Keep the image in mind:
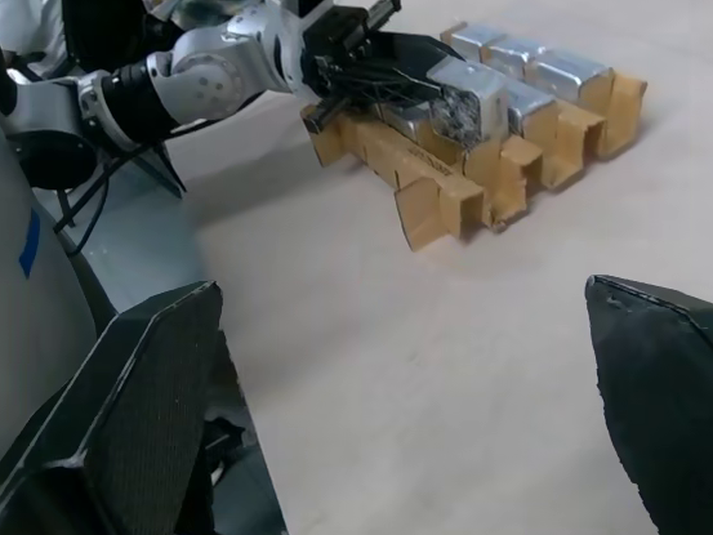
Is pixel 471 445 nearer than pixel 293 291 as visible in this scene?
Yes

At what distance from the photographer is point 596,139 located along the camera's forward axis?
11.84 inches

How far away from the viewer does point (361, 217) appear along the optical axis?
35.8cm

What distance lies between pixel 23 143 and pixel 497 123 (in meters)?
0.319

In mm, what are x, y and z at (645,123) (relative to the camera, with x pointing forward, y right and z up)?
(343, 196, 98)

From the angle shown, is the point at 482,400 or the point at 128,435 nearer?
the point at 128,435

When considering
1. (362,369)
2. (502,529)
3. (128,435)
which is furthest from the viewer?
(362,369)

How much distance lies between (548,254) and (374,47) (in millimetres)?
176

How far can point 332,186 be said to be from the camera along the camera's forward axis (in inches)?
15.45

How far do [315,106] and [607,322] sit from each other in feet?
0.986

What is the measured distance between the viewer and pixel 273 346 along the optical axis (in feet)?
0.989

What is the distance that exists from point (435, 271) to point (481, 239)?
0.035 metres

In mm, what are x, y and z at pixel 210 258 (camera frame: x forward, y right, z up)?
(374, -107, 7)

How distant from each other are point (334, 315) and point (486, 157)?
127 mm

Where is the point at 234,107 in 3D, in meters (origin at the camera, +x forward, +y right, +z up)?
(0.399, -0.097, 0.126)

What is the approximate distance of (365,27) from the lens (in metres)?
0.331

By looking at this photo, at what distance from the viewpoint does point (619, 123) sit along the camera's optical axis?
0.308 metres

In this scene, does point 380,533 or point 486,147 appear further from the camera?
point 486,147

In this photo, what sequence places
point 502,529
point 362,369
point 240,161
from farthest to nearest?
1. point 240,161
2. point 362,369
3. point 502,529

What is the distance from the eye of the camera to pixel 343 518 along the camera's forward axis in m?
0.223

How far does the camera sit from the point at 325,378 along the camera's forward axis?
0.904 ft

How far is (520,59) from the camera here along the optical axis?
0.337 metres

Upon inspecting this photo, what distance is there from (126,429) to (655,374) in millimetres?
75
